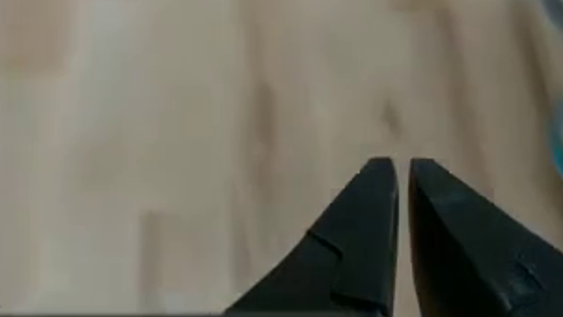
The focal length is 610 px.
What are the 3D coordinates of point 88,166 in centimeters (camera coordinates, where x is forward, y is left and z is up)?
(31.1, 9.2, -0.3)

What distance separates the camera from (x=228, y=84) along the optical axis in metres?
0.33

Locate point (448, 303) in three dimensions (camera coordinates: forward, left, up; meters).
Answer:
(0.078, -0.021, -0.018)

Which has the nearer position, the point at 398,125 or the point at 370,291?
the point at 370,291

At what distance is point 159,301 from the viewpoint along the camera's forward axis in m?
0.29

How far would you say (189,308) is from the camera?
0.29 m

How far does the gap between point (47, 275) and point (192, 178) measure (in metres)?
0.08

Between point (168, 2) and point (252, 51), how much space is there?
0.187 feet

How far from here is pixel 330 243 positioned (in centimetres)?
7.4

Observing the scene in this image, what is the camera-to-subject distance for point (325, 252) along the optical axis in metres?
0.07

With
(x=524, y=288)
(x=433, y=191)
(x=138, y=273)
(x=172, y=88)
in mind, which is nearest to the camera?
(x=524, y=288)

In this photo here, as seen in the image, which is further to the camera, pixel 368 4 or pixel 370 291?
pixel 368 4

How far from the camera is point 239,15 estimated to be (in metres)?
0.34

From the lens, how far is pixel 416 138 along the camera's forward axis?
12.50 inches

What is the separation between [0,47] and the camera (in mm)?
334

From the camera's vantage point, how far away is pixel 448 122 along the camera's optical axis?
12.66 inches

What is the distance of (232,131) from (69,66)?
0.09 meters

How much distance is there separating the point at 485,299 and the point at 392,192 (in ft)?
0.10

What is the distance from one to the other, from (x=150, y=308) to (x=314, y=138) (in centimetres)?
11.0

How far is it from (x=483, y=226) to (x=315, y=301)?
0.087ft

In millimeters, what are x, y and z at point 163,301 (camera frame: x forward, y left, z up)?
(289, 51, -63)

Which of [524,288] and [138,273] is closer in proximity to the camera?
[524,288]

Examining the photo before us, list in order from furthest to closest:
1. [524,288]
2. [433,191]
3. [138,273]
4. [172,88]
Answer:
[172,88]
[138,273]
[433,191]
[524,288]
